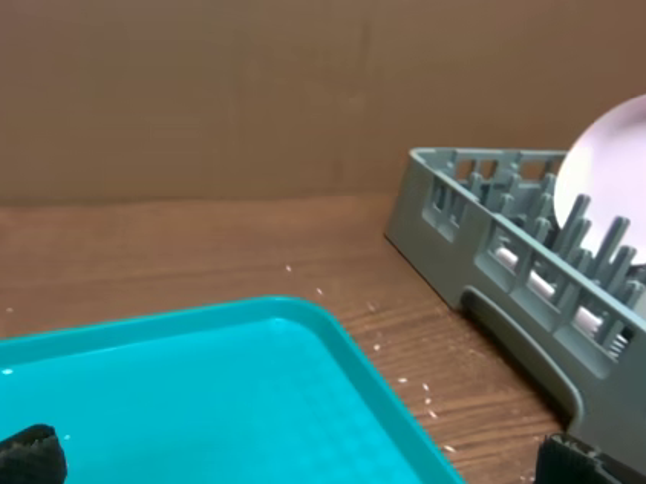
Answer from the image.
Relative to where the hand is now, is the teal tray at pixel 247,444 left or right? -> left
The teal tray at pixel 247,444: still ahead of the fingertips after they advance 0.3 m in the direction they face? (yes/no) -> no
